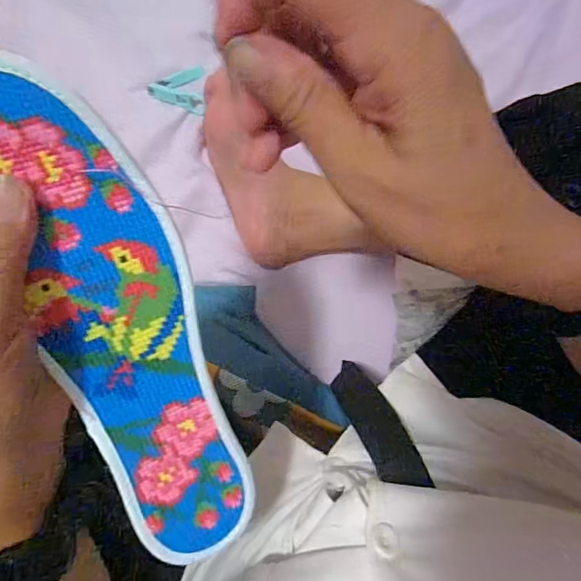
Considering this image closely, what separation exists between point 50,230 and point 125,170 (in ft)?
0.13

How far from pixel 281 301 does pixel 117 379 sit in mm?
292

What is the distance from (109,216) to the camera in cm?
18.5

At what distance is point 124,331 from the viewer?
20.4 centimetres

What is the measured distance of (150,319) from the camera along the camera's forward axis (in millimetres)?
206

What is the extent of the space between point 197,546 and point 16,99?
0.22 meters

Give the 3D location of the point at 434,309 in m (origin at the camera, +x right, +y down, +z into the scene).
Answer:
(0.120, 0.014, 0.370)

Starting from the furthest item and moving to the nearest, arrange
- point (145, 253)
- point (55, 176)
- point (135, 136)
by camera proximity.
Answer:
1. point (135, 136)
2. point (145, 253)
3. point (55, 176)

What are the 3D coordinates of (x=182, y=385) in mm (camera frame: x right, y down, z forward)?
(-52, 44, 222)

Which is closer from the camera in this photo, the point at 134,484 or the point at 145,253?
the point at 145,253

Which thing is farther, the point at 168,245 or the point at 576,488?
the point at 576,488

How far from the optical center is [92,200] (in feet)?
0.59

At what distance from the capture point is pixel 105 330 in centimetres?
20.0

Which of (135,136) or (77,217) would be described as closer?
(77,217)

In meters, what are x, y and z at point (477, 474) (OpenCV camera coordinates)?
(0.121, 0.117, 0.298)

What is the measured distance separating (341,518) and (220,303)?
0.27 meters

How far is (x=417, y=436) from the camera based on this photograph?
32.6cm

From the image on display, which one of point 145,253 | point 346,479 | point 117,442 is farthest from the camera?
point 346,479

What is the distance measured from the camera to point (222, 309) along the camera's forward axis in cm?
47.8

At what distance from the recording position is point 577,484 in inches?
11.00

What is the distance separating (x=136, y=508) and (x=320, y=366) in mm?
285

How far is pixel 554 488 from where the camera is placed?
0.921 ft

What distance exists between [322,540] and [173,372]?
4.97 inches
